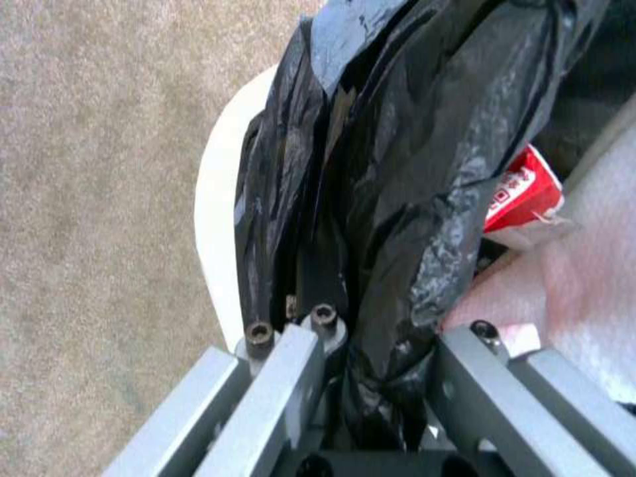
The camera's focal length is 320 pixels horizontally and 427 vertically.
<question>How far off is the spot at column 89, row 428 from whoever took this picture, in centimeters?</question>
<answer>35.0 cm</answer>
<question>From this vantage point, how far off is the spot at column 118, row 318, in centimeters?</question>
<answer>37.3 cm</answer>
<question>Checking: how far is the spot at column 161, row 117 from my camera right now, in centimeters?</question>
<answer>40.9 cm</answer>
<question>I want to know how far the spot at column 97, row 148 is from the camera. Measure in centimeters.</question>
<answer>37.0 cm</answer>
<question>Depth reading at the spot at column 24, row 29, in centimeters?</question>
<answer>33.8 cm</answer>
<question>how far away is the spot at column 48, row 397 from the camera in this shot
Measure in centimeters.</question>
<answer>33.5 cm</answer>
